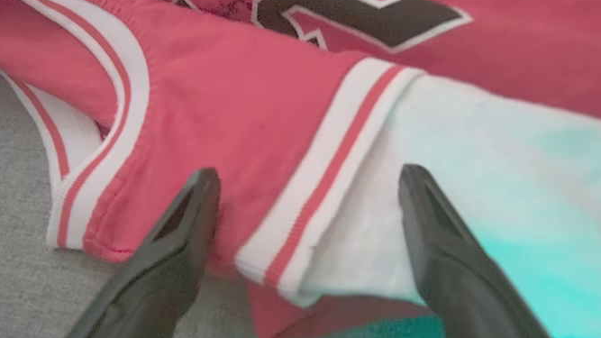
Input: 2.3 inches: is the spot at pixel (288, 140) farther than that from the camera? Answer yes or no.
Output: Yes
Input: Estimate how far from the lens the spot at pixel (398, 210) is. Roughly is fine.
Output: 4 inches
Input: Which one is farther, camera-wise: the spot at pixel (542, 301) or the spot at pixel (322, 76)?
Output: The spot at pixel (322, 76)
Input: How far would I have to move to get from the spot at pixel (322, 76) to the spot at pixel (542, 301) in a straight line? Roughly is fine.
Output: 3 inches
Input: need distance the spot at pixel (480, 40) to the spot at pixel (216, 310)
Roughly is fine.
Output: 5 inches
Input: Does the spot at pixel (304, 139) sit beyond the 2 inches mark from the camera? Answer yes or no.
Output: Yes
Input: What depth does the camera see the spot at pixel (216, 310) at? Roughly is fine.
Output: 5 inches
